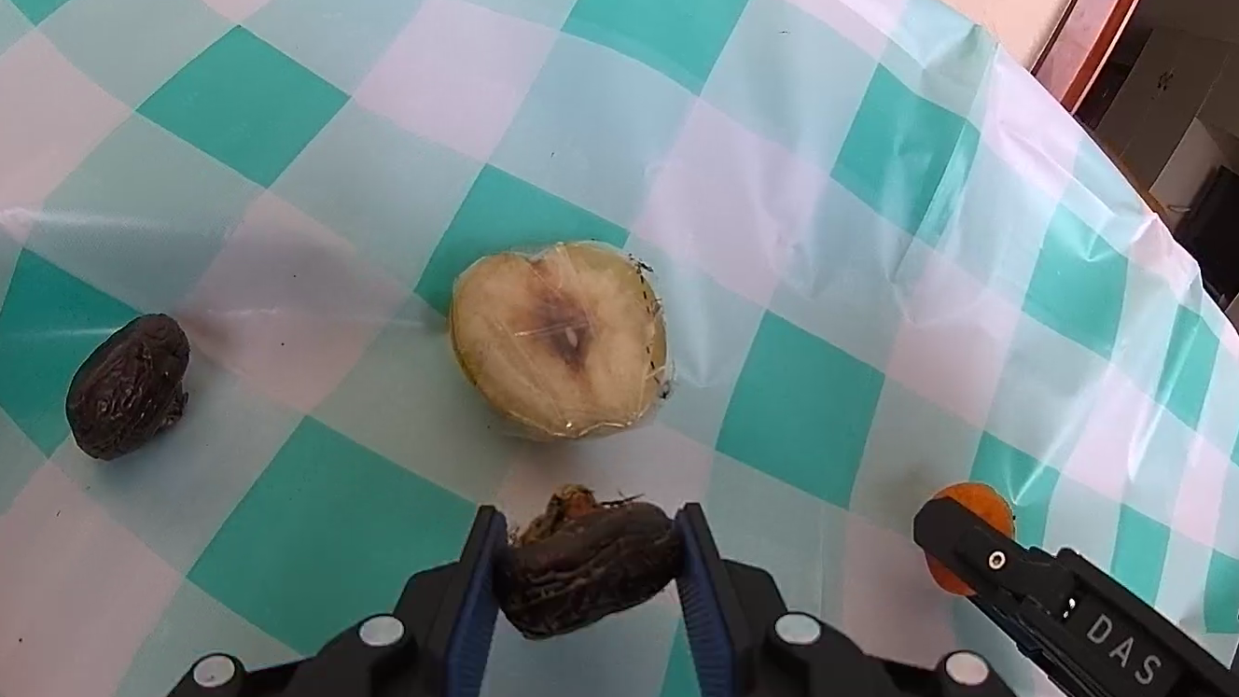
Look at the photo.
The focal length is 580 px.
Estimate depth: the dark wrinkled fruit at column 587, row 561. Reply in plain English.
Looks like 103 mm.
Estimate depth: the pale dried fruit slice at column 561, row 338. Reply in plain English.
Looks like 161 mm.
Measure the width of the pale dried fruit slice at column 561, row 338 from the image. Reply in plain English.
Somewhere near 60 mm.
